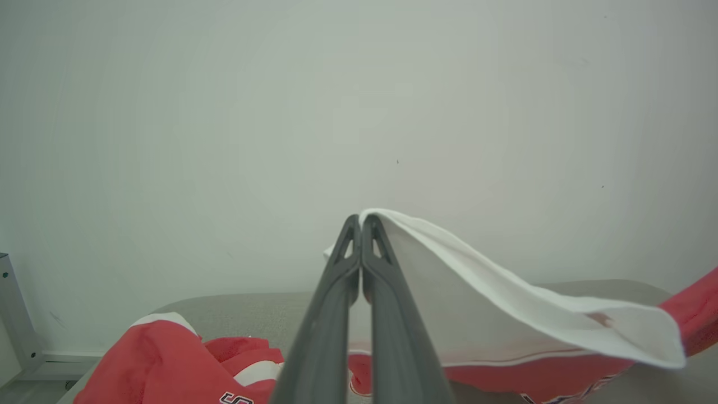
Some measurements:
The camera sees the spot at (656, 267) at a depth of 77.0 cm.
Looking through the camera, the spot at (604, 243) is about 73.1 cm away.
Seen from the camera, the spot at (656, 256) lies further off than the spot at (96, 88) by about 21.7 cm.
